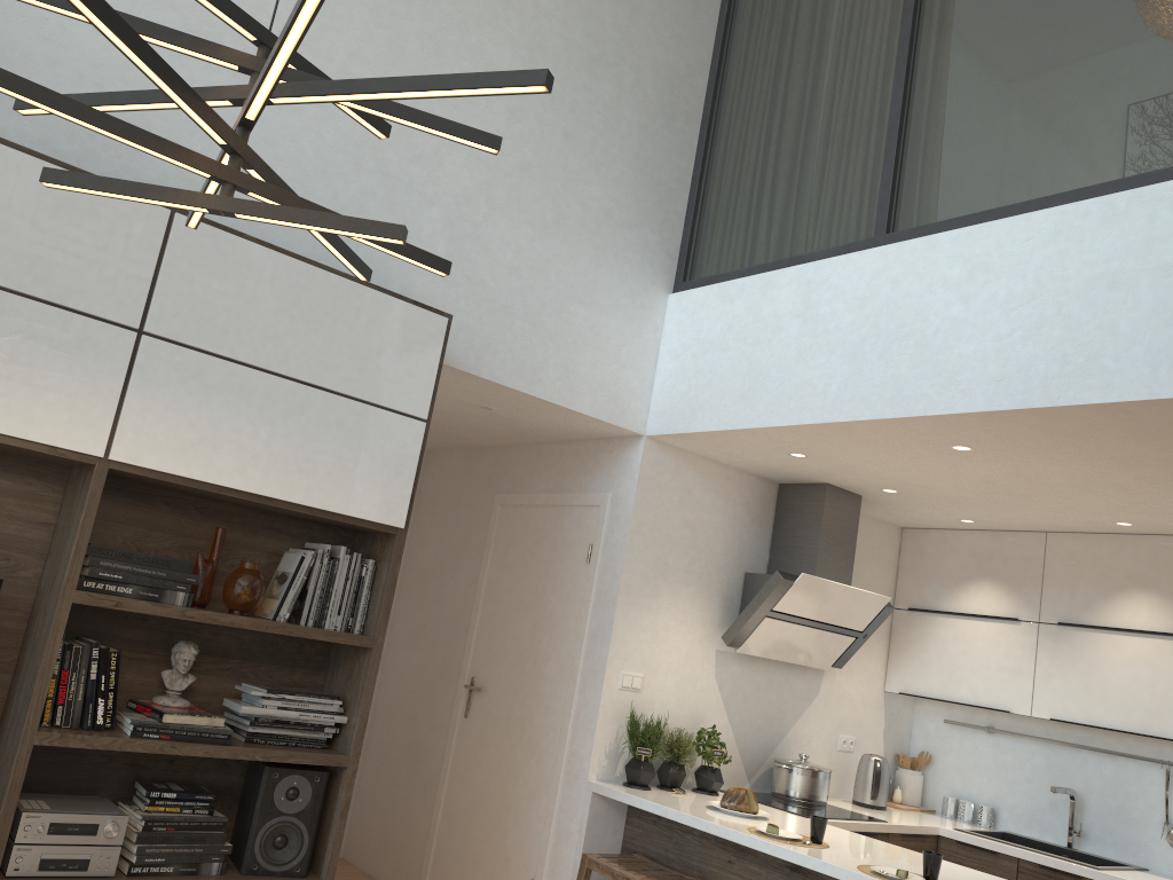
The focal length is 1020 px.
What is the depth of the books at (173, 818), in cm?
318.8
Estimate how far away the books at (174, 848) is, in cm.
316.0
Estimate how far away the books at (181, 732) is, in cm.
317.0
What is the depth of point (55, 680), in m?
2.970
